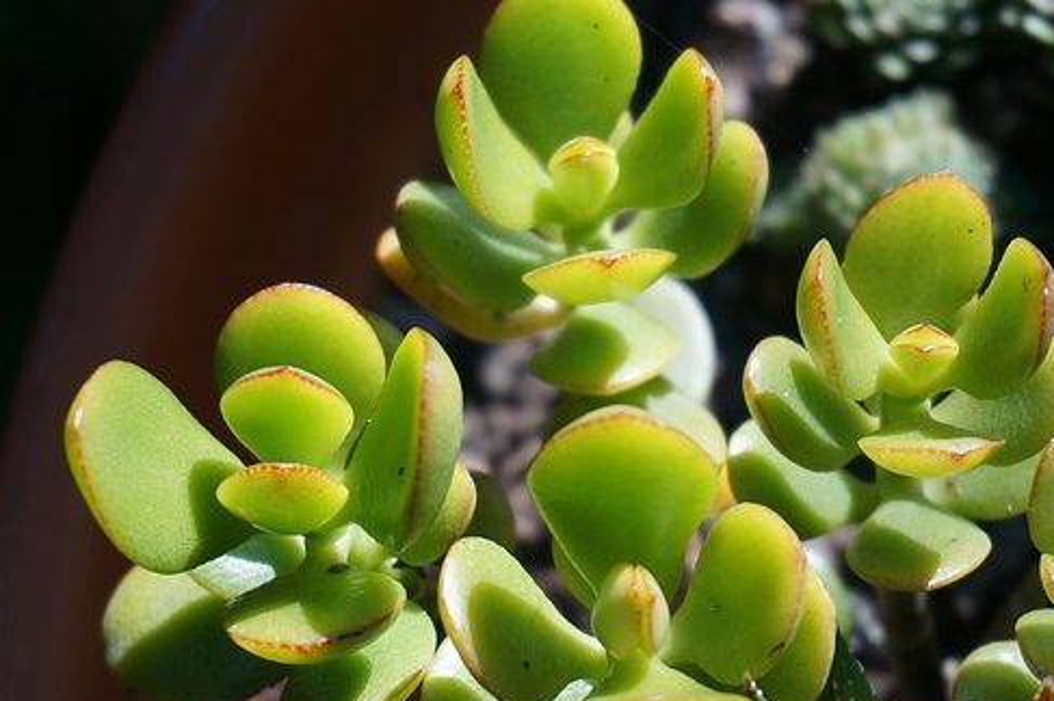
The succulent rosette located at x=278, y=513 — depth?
0.372m.

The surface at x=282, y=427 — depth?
0.378m.

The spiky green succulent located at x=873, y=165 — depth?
0.530m.

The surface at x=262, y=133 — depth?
0.546m.

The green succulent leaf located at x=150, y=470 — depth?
0.372m.

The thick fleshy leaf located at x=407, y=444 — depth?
0.371m.

